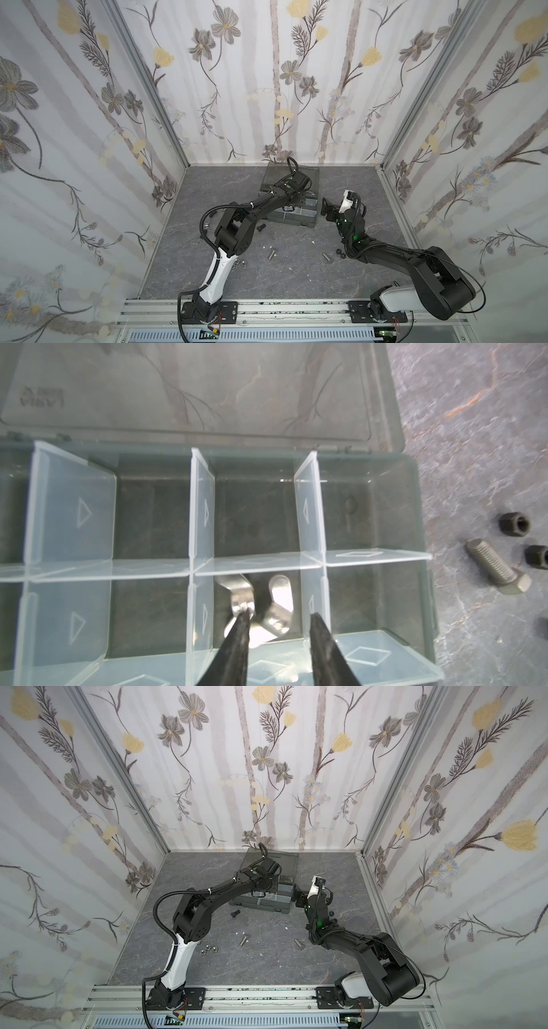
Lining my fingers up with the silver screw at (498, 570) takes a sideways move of 21 centimeters to the right.
